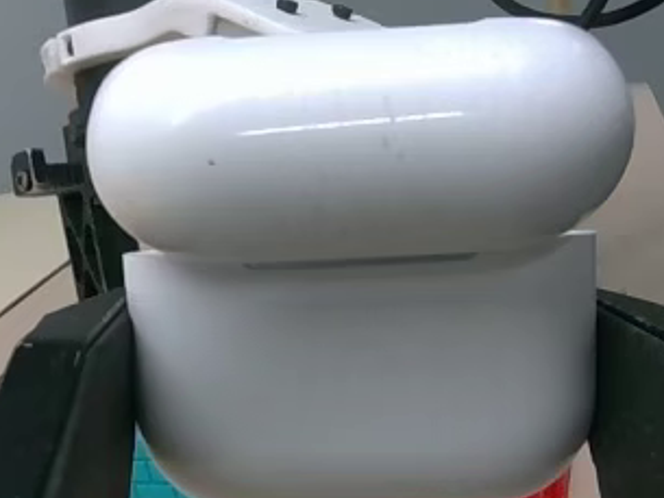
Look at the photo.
| camera-to-spot at pixel (525, 420) distance (m) | 0.088 |
| camera depth of the spot at pixel (64, 368) (m) | 0.075 |
| measured depth of the spot at pixel (181, 409) (m) | 0.090 |
